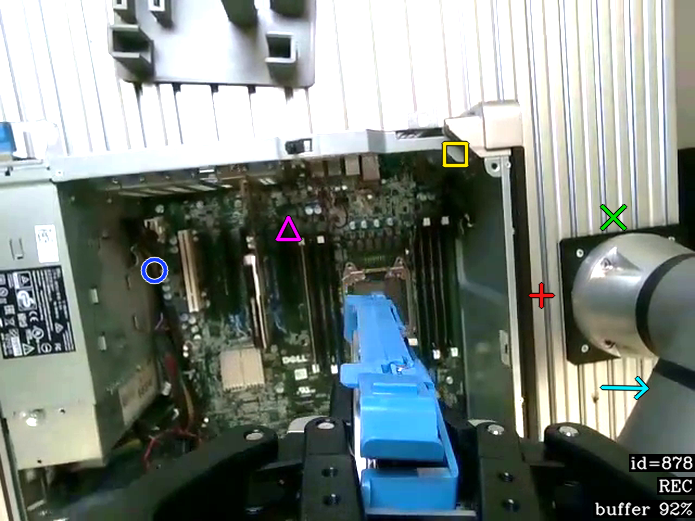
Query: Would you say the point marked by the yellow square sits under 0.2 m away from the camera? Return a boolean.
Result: false
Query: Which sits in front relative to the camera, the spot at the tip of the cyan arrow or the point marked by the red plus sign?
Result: the spot at the tip of the cyan arrow
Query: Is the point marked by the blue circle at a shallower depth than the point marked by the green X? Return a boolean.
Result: true
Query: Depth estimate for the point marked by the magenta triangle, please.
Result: 0.465 m
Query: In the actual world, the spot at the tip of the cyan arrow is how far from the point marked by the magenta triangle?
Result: 0.419 m
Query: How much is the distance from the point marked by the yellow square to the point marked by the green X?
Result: 0.312 m
